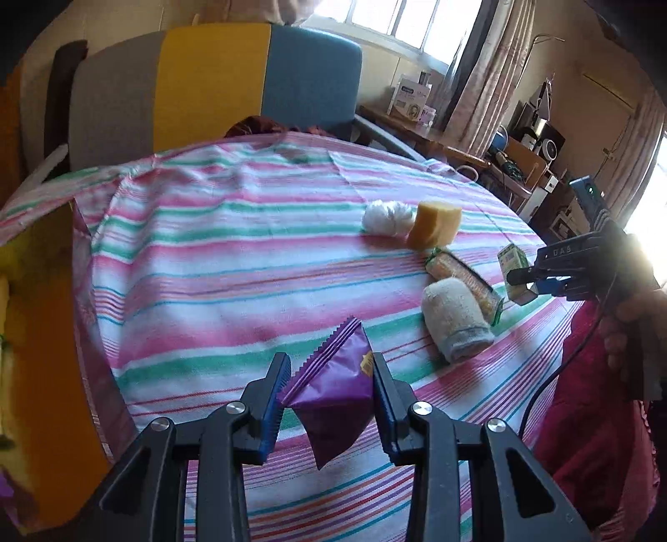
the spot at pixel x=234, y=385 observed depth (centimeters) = 14
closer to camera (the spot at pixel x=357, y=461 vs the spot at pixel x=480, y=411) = spot at pixel x=357, y=461
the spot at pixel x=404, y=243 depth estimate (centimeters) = 30
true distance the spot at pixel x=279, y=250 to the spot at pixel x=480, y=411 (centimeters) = 23
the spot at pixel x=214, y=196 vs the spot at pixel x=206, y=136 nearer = spot at pixel x=214, y=196
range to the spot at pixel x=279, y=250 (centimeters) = 24
